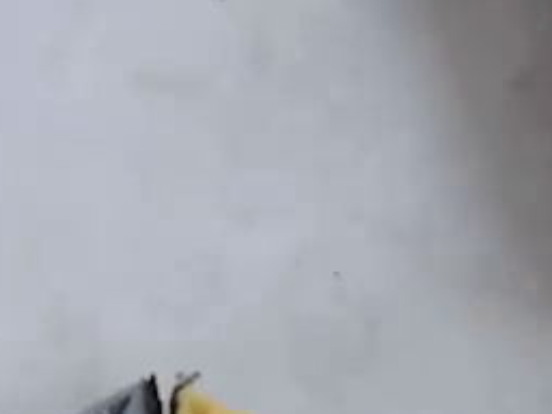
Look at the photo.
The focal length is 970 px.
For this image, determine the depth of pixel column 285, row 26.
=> about 21.7 centimetres
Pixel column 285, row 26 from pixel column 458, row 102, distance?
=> about 4.3 centimetres
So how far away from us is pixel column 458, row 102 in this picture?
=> about 19.9 centimetres
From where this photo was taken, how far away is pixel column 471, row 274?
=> about 18.2 centimetres
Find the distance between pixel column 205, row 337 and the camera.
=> about 18.6 centimetres
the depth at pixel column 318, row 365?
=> about 17.9 centimetres
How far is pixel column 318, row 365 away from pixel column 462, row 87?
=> about 6.5 centimetres
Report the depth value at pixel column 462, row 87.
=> about 20.2 centimetres
